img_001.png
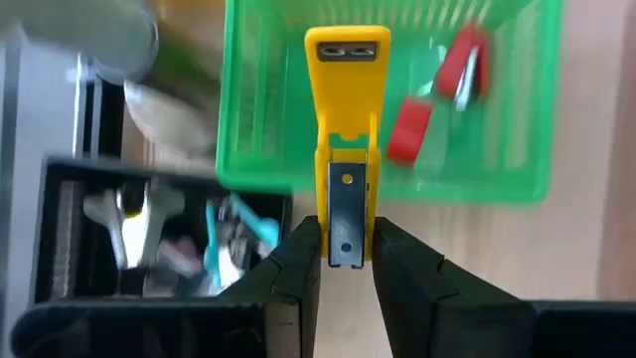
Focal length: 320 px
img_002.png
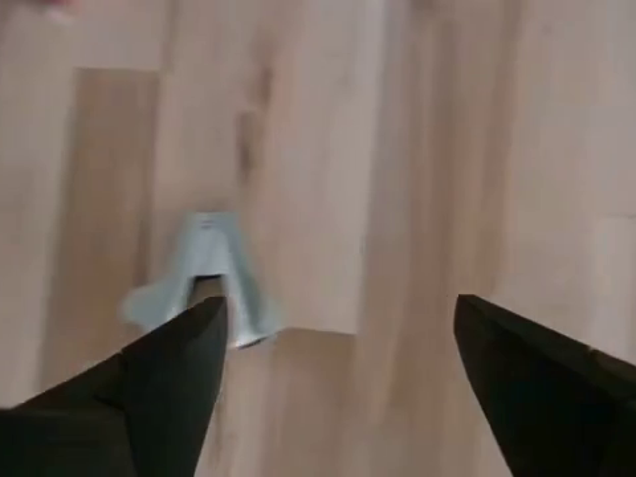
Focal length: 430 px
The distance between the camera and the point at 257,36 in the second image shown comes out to 18cm.
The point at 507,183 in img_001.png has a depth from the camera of 14cm.
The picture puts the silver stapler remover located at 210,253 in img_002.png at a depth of 18cm.
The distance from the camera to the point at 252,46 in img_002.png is 18cm.
